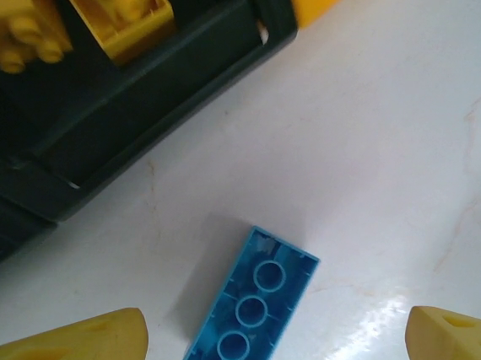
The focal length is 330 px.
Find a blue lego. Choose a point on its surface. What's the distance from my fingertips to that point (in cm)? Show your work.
Where the fingertips would meet: pixel (276, 325), depth ~ 9.4 cm
Blue lego: pixel (231, 350), depth ~ 13.5 cm
Forward = object depth - fingertip depth = 13.5 - 9.4 = 4.1 cm
Right of the fingertips ~ -1.7 cm
Down from the fingertips ~ 2.6 cm
Straight-line distance = sqrt(forward**2 + right**2 + down**2) = sqrt(4.1**2 + (-1.7)**2 + 2.6**2) = 5.1 cm
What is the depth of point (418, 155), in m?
0.169
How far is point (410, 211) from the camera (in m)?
0.168
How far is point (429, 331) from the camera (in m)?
0.081
